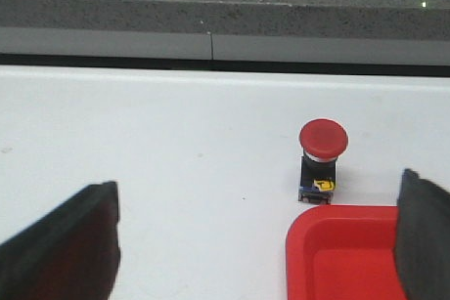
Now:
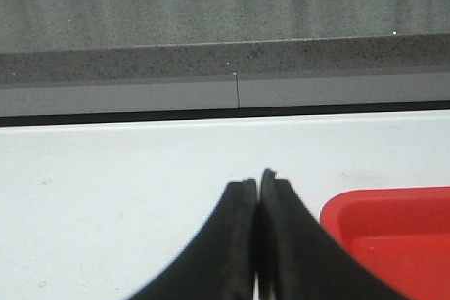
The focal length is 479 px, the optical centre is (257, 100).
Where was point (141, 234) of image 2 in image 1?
hidden
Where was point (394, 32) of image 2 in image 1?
[390, 0]
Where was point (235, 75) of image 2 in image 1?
[209, 34]
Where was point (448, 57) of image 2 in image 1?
[442, 32]
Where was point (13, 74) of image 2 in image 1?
out of view
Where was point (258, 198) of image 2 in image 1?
on the gripper
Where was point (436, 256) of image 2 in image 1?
[394, 275]
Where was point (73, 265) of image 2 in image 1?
hidden
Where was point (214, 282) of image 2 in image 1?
on the gripper
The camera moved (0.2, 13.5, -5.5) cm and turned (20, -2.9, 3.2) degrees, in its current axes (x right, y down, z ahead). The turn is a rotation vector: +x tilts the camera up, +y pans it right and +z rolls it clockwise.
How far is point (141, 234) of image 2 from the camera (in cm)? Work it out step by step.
Match in image 1: hidden, so can't triangulate
Depth: about 40.1 cm
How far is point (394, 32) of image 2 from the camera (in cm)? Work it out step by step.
Match in image 1: (390, 0)
Lens distortion: small
With the camera's turn undone = (390, 0) rotated by (-20, 2.9, -3.2) degrees = (414, 161)
Shift in y = 161 - 32 = 129 px
Pixels from centre = 161 - 100 = 61 px
Depth = (focal length * move down - pixels from centre * move ahead) / shift = (479 * 13.5 - 61 * (-5.5)) / 129 = (6466.5 - (-335.5)) / 129 = 6802 / 129 = 52.7 cm
